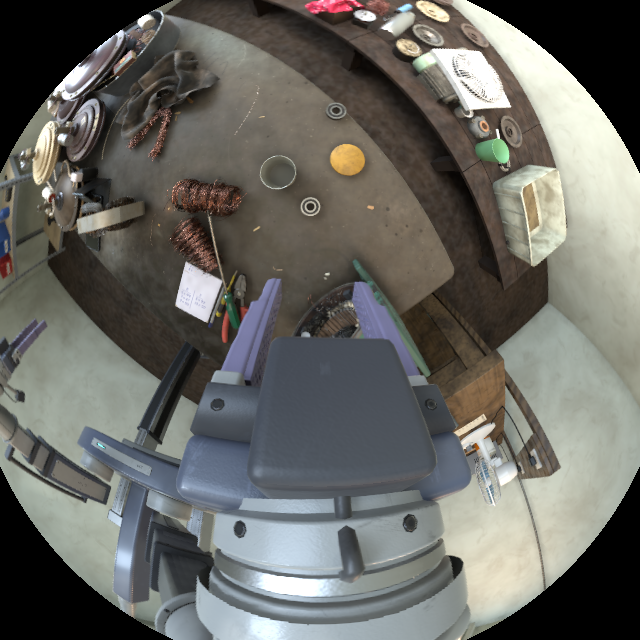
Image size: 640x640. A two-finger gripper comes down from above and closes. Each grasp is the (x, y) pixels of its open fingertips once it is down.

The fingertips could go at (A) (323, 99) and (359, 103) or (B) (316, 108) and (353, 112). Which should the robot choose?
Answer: B

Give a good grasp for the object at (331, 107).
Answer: [[318, 109], [350, 116]]

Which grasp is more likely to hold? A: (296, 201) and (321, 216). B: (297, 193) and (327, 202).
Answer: A

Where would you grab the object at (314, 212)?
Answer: [[294, 202], [324, 210]]

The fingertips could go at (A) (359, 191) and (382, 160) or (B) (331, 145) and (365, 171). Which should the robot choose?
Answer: B

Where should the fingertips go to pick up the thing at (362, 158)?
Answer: [[328, 145], [363, 175]]

